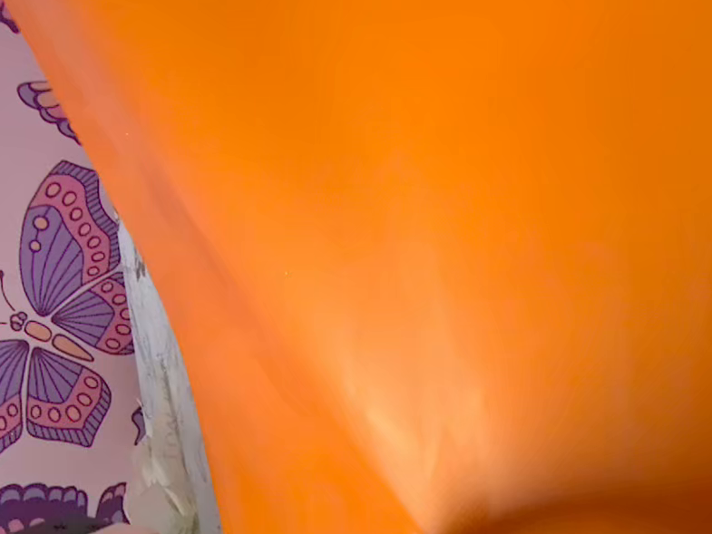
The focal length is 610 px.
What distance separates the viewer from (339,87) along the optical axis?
2.61 inches

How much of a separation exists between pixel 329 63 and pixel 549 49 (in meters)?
0.025

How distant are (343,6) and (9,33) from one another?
679 millimetres

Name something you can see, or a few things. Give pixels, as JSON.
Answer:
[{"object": "orange paper", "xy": [624, 202]}]

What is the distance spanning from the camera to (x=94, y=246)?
0.667 m

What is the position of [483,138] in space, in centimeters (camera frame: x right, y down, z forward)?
(1.2, -1.1, 5.7)

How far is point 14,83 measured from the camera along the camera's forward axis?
25.24 inches

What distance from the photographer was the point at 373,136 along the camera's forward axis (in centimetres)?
6.5

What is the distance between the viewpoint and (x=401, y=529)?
0.095 metres

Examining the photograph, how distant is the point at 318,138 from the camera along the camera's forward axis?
0.070 m

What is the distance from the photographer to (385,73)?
2.44 inches

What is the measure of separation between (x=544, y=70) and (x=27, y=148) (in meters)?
0.681

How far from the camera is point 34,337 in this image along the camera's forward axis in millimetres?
645

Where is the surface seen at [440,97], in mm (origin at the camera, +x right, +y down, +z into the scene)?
(8, -15, 58)

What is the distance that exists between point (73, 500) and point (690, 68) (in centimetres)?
72.5
